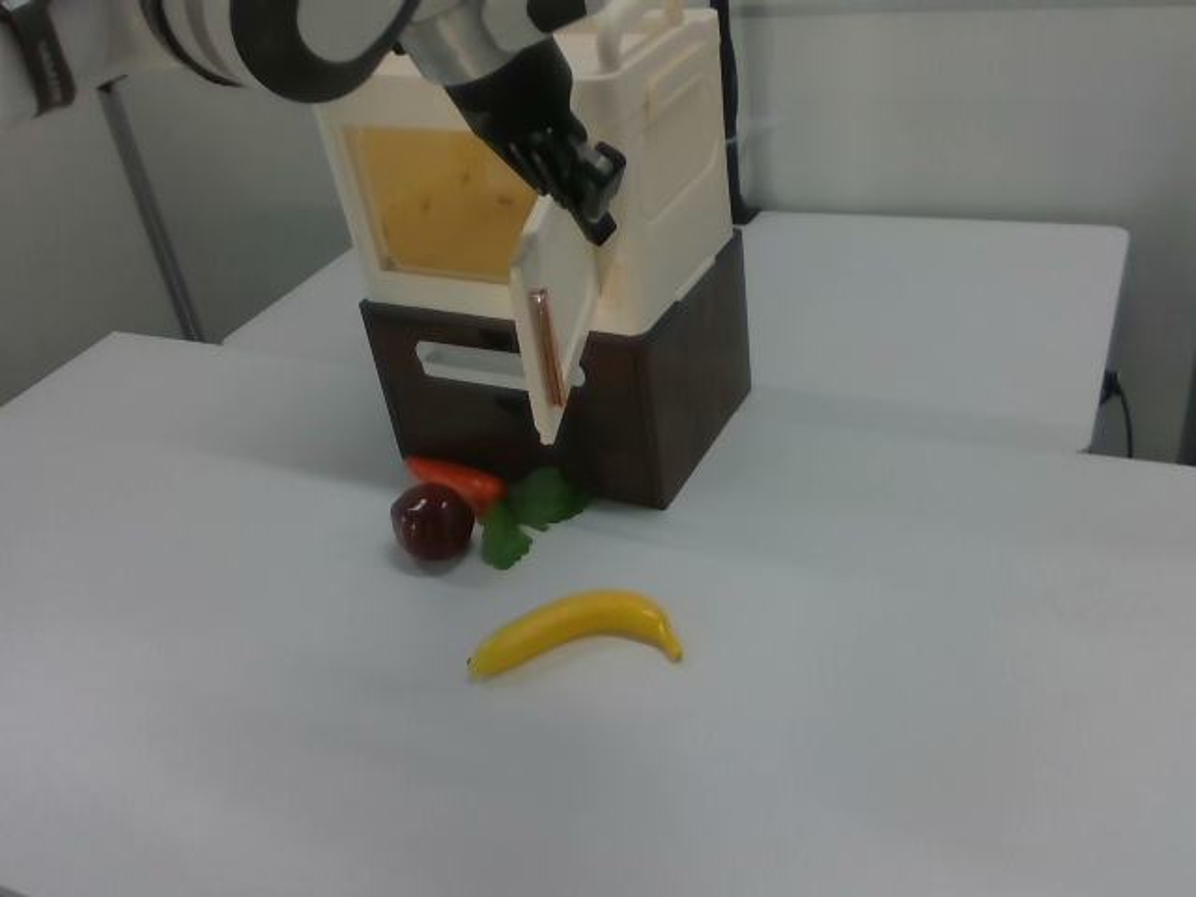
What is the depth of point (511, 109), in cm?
69.5
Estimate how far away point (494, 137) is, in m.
0.716
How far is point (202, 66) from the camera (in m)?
0.620
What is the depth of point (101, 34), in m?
0.611
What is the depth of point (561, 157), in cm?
73.7
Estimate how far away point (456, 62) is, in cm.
65.9
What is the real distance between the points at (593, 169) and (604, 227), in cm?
7.9
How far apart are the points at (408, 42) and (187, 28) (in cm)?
12.4
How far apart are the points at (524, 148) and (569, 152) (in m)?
0.048
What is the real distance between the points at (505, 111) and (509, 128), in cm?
1.3
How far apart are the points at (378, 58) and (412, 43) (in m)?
0.067
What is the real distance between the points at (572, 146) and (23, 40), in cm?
31.3
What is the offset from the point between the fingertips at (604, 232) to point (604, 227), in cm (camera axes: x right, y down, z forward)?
0.0, 0.0, -2.2
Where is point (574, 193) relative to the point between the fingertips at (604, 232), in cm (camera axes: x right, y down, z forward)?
-2.1, -1.6, -5.6
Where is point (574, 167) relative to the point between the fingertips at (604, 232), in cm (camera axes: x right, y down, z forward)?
-2.0, -2.7, -8.5
